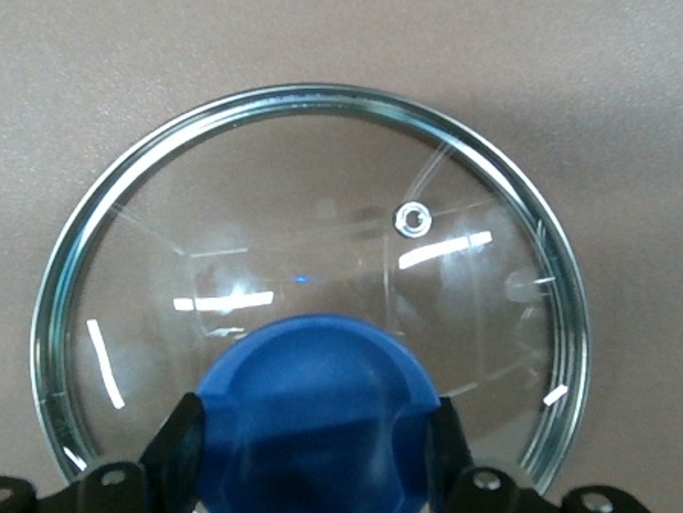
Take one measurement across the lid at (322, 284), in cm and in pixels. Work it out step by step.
Physical size ≈ 16.8 cm
Edge pixels: (44, 277), (581, 292)
Size in the image = √((581 − 44)² + (292 − 277)²) = 537 px
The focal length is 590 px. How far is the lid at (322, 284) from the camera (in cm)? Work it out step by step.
Depth = focal length × physical size / size in the image = 590 × 16.8 / 537 = 18.5 cm
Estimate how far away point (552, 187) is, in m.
0.19
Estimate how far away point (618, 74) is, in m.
0.19
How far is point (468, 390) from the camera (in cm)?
19.4
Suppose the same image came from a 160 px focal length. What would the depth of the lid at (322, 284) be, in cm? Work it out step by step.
Depth = focal length × physical size / size in the image = 160 × 16.8 / 537 = 5.0 cm
